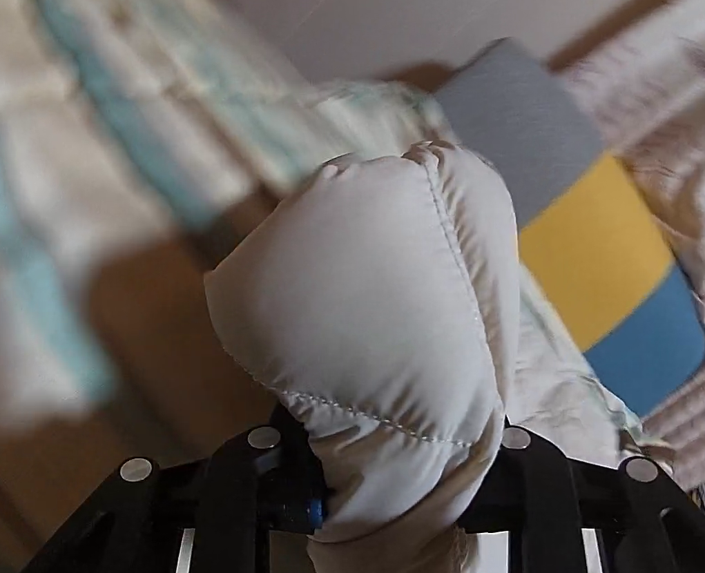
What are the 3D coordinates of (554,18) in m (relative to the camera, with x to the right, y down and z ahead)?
(0.580, -0.783, 0.968)

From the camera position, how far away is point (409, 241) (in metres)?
0.077

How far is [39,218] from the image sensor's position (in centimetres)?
14.8

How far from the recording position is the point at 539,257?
0.945 meters

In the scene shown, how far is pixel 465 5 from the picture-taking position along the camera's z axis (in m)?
1.044

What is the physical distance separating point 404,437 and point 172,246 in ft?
0.562

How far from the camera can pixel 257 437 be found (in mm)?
83

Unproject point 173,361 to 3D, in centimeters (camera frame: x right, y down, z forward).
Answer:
(-7.7, 3.3, 17.1)

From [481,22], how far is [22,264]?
4.270ft

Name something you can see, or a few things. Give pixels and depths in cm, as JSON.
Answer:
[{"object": "white quilted coat", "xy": [381, 304], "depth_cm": 7.3}]

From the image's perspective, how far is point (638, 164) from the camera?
96.0 centimetres

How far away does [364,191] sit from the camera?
7.9cm

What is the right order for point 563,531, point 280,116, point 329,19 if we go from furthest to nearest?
point 329,19 → point 280,116 → point 563,531

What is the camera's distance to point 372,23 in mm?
1154

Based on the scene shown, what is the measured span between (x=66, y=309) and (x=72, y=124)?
11.5cm

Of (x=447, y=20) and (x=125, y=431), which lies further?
(x=447, y=20)

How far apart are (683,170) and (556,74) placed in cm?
45.0

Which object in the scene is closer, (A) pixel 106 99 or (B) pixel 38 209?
(B) pixel 38 209
